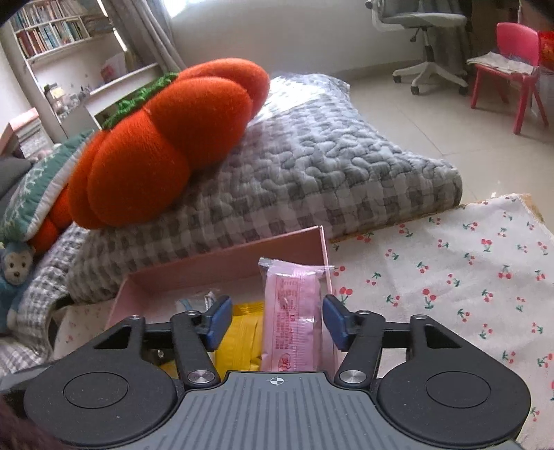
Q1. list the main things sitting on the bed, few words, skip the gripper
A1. plush carrot, quilted bedding, open box with packets, pillow, blue soft toy

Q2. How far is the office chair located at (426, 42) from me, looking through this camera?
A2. Roughly 103.5 centimetres

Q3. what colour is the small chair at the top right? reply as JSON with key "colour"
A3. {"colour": "pink"}

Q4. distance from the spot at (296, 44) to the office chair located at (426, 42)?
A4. Roughly 93.8 centimetres

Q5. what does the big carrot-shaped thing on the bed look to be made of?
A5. It seems to be made of soft plush fabric with stuffing.

